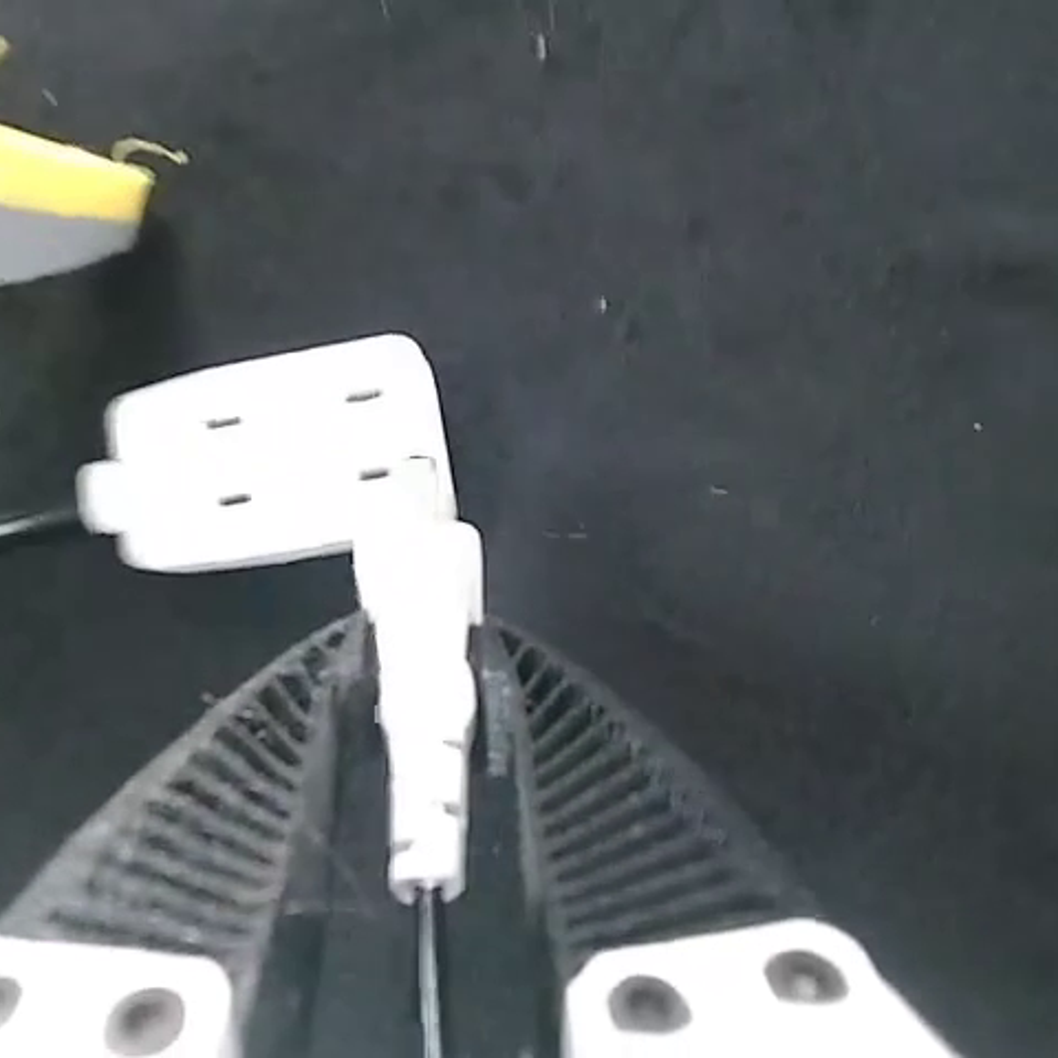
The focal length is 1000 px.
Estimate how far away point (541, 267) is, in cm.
16.8
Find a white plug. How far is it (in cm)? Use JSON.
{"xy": [256, 461], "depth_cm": 14.7}
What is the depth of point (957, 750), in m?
0.158
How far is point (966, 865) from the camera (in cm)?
15.7
